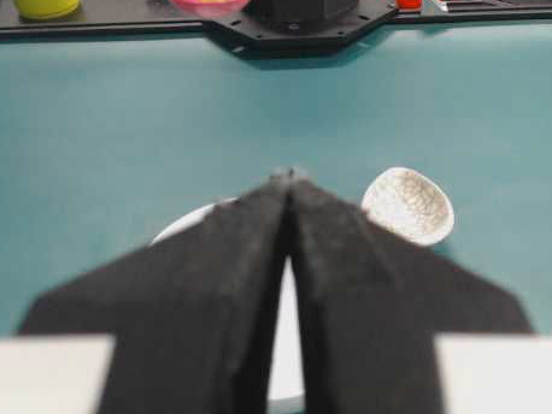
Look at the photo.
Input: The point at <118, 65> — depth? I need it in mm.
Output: 764
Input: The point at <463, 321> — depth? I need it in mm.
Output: 65
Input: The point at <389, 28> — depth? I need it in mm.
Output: 799
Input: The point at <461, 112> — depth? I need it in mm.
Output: 673
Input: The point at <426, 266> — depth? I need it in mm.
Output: 75
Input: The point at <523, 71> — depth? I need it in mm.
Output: 721
